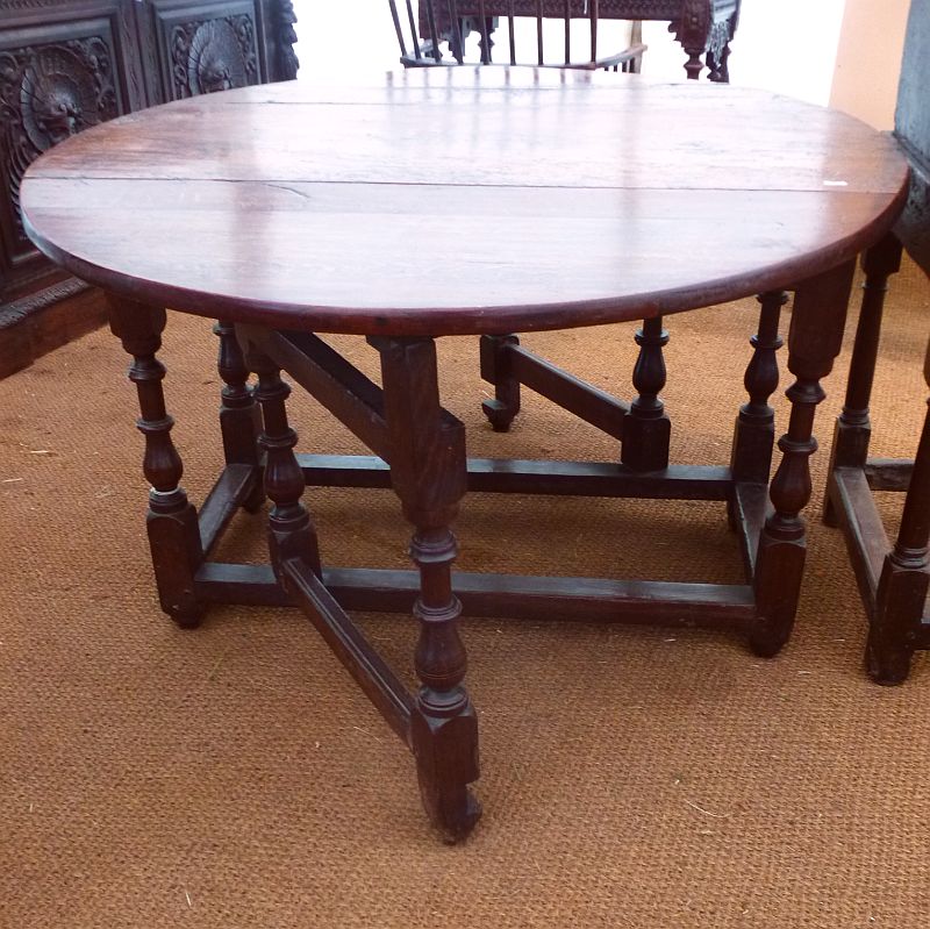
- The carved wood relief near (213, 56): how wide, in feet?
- approx. 0.8 ft
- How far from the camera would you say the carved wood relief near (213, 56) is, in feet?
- approx. 15.2 ft
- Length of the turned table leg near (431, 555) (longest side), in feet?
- approx. 2.2 ft
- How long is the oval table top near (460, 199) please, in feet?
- approx. 3.9 ft
